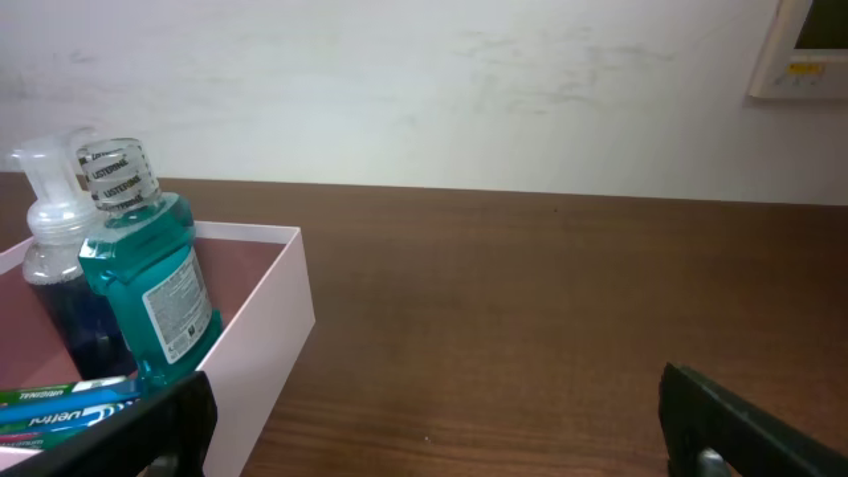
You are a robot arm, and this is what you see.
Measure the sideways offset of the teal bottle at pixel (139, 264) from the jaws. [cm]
Roughly 16.0 cm left.
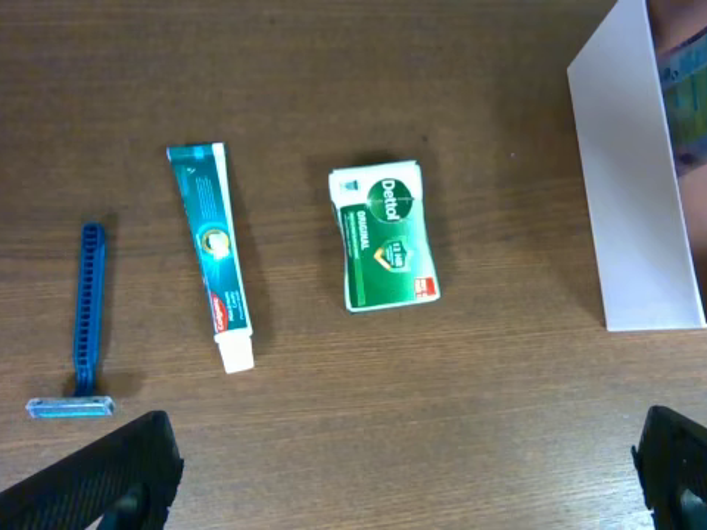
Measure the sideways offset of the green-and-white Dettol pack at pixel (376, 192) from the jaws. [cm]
Roughly 2.1 cm left.
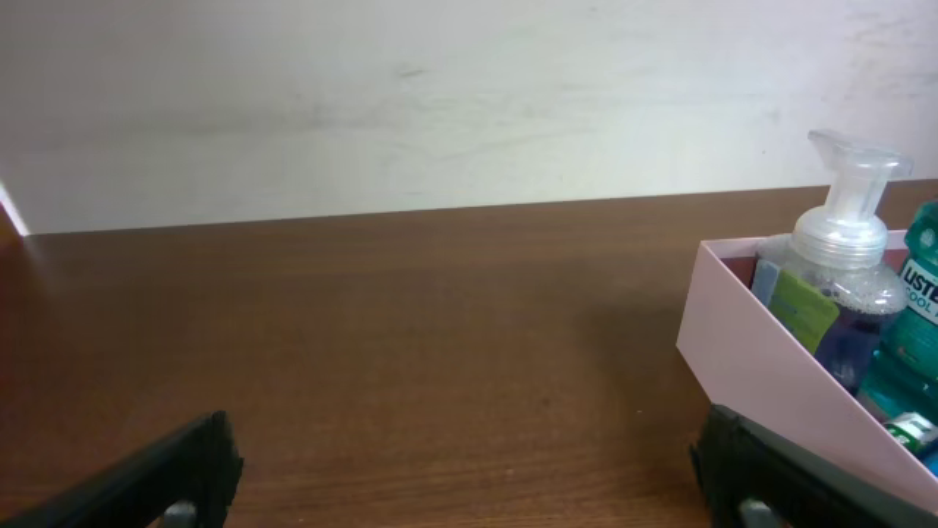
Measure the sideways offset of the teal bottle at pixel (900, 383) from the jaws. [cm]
Roughly 26.5 cm right.
